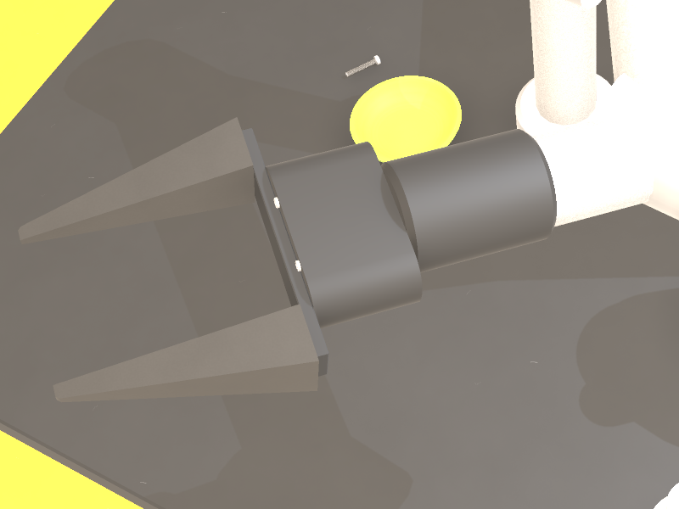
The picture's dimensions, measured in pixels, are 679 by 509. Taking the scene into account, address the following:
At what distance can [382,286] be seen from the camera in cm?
54.7

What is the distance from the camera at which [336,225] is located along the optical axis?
556 millimetres

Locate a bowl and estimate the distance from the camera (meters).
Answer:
(406, 117), 0.998 meters

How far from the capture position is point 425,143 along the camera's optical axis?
980 millimetres

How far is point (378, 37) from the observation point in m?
1.06

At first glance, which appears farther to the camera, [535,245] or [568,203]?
[535,245]

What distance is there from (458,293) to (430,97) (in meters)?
0.18

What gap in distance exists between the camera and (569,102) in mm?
906

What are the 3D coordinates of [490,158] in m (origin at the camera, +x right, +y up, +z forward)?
(0.069, 0.044, 0.564)

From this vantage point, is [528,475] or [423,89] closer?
[528,475]

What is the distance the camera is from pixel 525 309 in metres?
0.89

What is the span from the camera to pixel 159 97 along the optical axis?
106.3 centimetres

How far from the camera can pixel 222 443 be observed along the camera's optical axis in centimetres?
86.8

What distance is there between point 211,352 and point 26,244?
20.06 inches

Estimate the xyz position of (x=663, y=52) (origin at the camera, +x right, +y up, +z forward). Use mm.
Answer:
(154, 96, 588)

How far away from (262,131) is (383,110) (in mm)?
101

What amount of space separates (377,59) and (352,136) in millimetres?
94

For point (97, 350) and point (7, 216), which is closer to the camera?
point (97, 350)
